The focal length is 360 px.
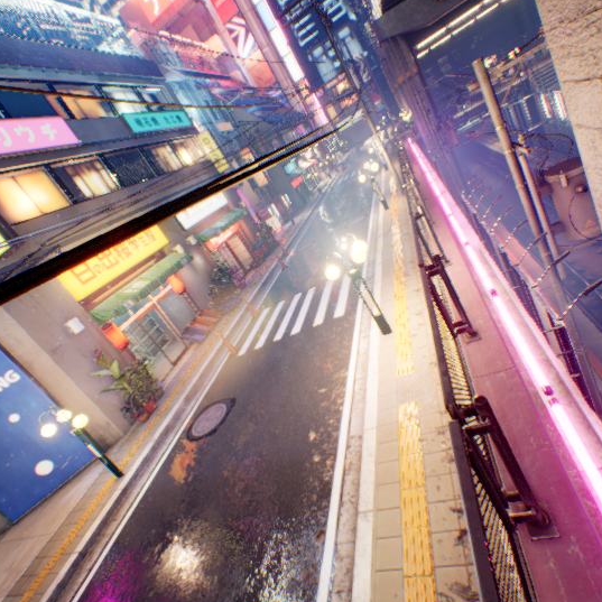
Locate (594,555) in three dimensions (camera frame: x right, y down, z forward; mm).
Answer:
(1985, 1716, 2481)

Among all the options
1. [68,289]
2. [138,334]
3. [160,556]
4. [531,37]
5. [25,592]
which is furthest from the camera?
[531,37]

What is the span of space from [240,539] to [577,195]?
9.20 meters

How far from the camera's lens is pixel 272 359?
1053 cm

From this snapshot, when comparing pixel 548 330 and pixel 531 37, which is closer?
pixel 548 330

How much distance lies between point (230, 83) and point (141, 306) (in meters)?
34.6

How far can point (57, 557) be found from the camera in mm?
7584

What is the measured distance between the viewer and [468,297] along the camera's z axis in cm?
573

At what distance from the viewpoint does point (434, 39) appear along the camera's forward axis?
122 feet

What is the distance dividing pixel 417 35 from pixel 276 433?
101 feet

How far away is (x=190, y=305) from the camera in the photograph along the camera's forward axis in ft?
54.4

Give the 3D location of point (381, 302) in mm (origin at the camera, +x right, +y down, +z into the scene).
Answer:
(2122, 19, 9436)

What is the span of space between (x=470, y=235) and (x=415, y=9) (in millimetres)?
24417

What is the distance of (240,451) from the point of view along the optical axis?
7.67 metres

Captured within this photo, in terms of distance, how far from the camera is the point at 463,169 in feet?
141

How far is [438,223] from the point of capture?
29.7ft

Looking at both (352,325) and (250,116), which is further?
(250,116)

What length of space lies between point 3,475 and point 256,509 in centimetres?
800

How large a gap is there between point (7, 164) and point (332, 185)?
31.0m

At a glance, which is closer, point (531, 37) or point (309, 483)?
point (309, 483)

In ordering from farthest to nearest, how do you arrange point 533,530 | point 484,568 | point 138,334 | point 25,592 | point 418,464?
point 138,334 → point 25,592 → point 418,464 → point 533,530 → point 484,568

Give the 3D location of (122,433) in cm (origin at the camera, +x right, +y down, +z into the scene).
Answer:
(-542, 401, 1100)

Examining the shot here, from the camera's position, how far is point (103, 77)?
52.9ft
